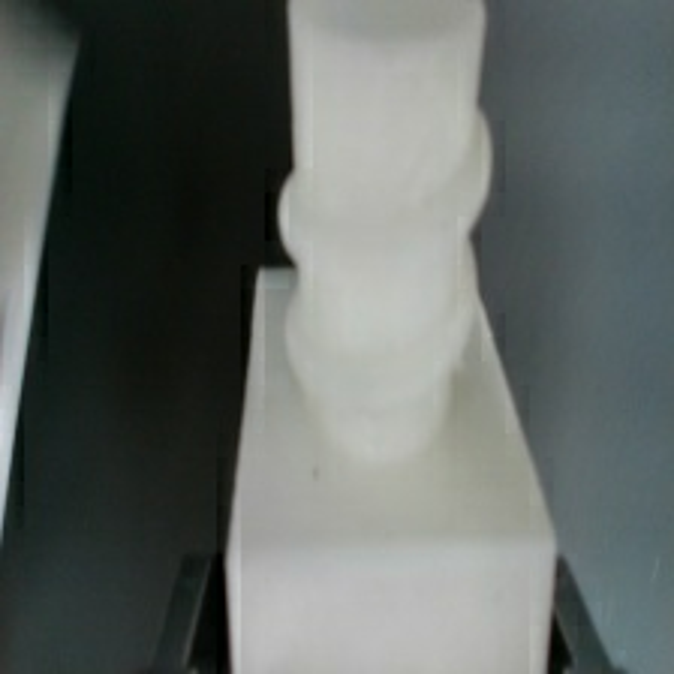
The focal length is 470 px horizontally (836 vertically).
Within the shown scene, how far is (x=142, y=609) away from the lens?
11.8 cm

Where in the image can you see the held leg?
[386,482]
